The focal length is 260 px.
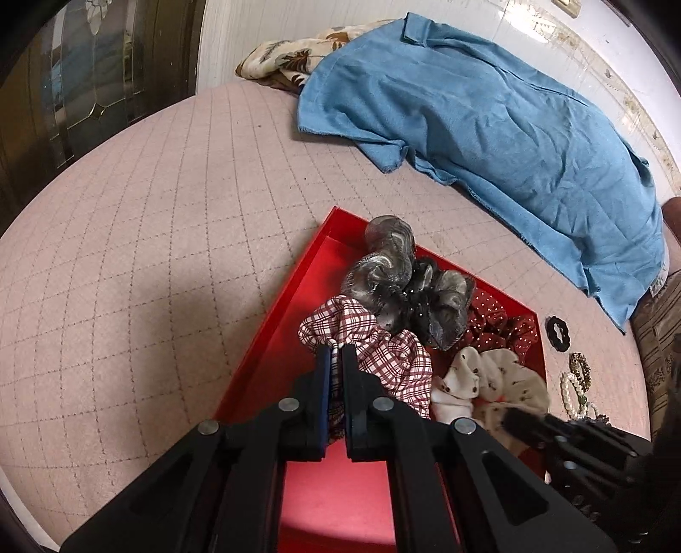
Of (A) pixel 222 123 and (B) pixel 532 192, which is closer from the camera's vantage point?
(A) pixel 222 123

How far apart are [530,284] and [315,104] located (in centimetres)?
44.8

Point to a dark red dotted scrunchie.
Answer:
(502,328)

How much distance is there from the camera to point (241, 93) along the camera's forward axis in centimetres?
41.7

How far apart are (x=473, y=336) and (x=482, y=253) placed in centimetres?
17.2

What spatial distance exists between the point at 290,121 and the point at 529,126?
437 mm

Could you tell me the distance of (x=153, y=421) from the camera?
0.111 metres

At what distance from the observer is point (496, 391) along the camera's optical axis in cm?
14.5

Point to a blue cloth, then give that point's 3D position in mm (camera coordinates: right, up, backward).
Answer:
[490, 128], at (260, 269, -331)

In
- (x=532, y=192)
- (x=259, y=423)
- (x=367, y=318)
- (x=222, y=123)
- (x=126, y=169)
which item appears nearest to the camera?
(x=259, y=423)

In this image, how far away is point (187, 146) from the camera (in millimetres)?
281

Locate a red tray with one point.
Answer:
(273, 336)

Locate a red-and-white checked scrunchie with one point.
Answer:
(383, 357)

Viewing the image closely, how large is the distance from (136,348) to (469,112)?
53.0 centimetres

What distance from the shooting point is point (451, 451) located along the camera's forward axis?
6.0 centimetres

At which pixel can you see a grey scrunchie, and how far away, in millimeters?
(396, 281), 166 millimeters

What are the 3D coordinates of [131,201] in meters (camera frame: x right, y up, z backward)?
(-0.220, 0.090, -0.204)

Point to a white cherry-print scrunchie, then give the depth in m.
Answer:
(490, 383), 0.147 m

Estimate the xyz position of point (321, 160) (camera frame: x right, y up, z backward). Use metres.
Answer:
(-0.022, 0.170, -0.325)

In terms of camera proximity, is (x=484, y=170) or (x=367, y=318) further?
(x=484, y=170)

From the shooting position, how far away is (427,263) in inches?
7.51

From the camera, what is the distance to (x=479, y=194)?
0.403 metres

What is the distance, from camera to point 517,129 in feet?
1.064
